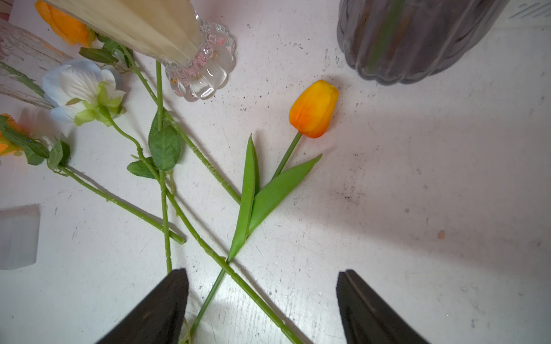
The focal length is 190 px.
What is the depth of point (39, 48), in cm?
24.3
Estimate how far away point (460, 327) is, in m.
0.137
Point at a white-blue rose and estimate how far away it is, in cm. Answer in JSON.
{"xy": [79, 86], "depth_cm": 22.8}
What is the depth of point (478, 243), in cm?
14.0
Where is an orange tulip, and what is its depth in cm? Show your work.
Position in the image: (312, 109)
Opposite edges: (297, 98), (331, 117)
Apparent size = sqrt((331 - 297)^2 + (117 - 98)^2) = 39 px
True size ≈ 3.2 cm
Distance from the camera = focal length * true size / apparent size = 190 * 3.2 / 39 = 15.6 cm
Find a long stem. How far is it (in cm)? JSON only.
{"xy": [176, 238], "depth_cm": 21.3}
